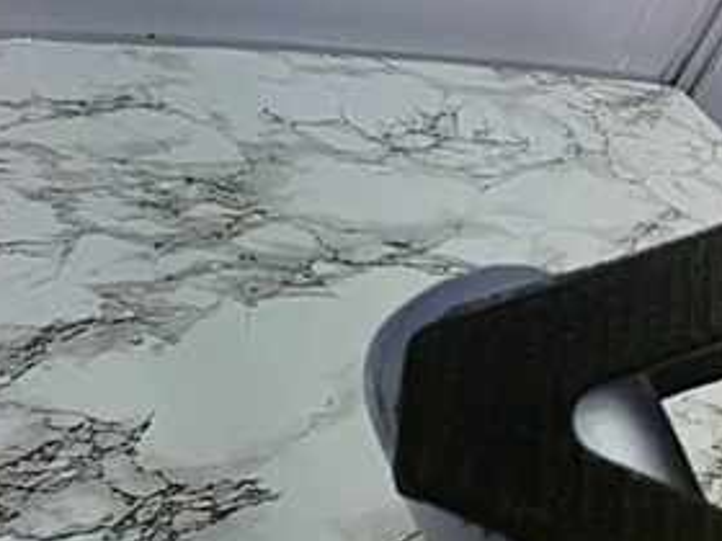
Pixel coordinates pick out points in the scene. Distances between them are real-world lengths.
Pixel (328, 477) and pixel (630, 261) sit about 28.0 centimetres from each other.
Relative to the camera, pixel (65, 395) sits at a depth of 32.5 centimetres.
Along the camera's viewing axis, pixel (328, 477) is 34.0 centimetres out.
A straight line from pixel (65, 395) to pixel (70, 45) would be 26.3 centimetres long.
